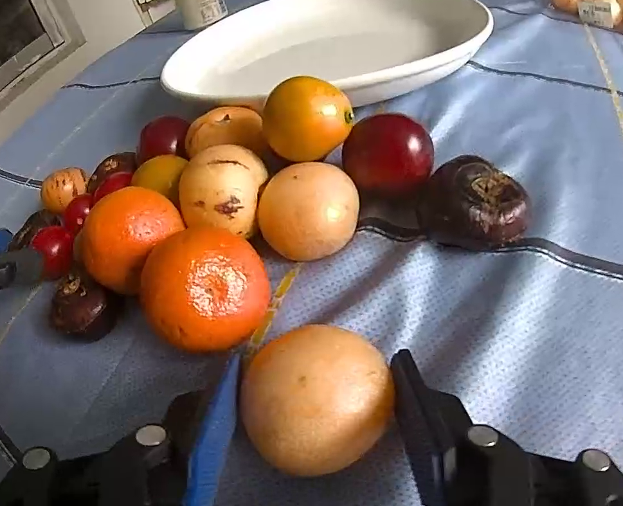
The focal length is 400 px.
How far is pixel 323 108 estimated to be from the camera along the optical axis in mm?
149

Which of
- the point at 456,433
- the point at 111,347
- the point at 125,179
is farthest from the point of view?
the point at 125,179

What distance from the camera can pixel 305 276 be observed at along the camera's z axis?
0.159m

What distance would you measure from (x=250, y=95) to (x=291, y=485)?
17.9 centimetres

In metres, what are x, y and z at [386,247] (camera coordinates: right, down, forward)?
(0.031, -0.002, 0.160)

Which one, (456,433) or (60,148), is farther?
(60,148)

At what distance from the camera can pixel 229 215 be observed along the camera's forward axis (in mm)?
150

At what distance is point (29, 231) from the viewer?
203 mm

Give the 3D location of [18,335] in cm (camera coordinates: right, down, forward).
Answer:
(-16.9, 4.6, 17.8)

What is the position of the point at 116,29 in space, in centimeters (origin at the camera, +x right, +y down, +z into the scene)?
(-75.6, -86.8, 121.6)

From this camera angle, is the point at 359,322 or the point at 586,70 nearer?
the point at 359,322

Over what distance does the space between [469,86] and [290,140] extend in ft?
0.475

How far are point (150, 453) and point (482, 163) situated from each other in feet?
0.498

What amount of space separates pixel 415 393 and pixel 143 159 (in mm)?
190

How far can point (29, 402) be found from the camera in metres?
0.147

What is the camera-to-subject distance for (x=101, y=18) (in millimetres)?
1145

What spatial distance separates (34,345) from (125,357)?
70 mm

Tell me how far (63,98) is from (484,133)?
0.506 meters

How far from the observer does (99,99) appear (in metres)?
0.384

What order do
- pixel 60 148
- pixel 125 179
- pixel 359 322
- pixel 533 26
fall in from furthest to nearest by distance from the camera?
1. pixel 60 148
2. pixel 533 26
3. pixel 125 179
4. pixel 359 322

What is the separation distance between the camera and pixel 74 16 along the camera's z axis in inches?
41.33

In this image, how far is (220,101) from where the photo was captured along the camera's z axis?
0.203 m

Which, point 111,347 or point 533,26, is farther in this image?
point 533,26
